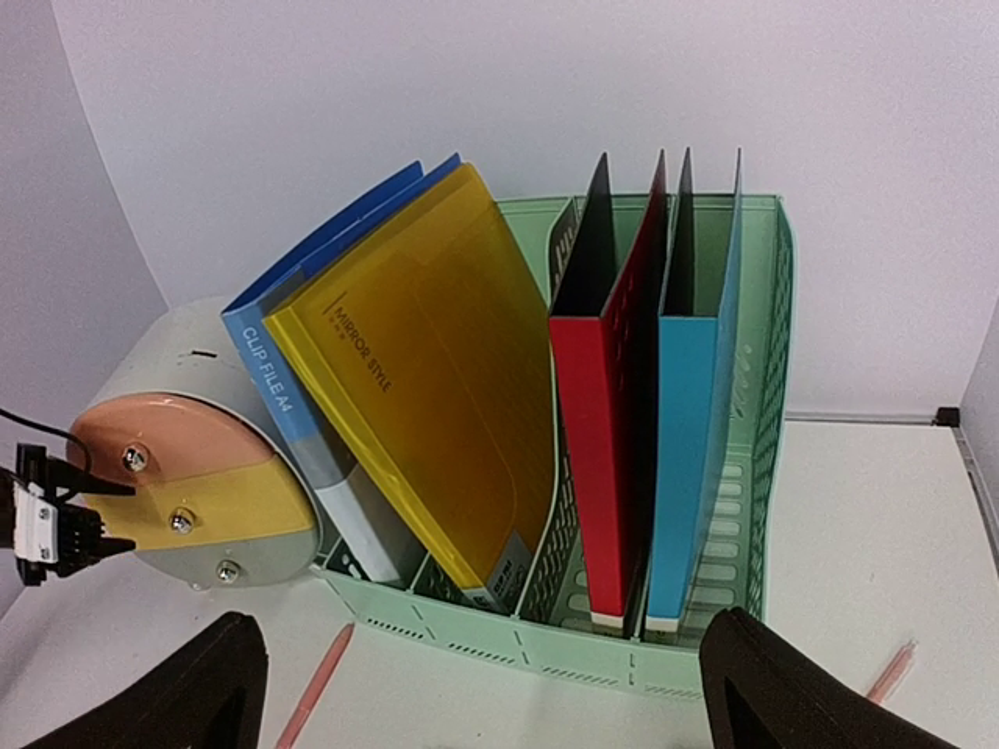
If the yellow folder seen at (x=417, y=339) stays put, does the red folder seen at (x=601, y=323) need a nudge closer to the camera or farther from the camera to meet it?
Farther.
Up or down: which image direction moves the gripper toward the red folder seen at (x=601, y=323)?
Up.
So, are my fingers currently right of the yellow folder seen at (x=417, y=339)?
Yes.
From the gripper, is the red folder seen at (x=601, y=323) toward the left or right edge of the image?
Right.
